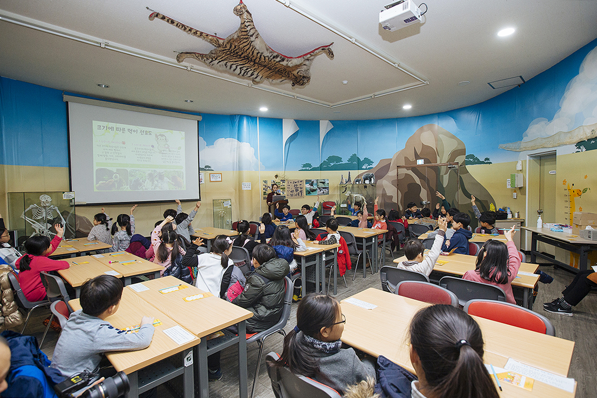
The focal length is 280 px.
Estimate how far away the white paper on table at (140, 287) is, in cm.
262.5
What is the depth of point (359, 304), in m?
2.189
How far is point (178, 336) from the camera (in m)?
1.748
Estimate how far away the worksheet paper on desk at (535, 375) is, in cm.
132.0
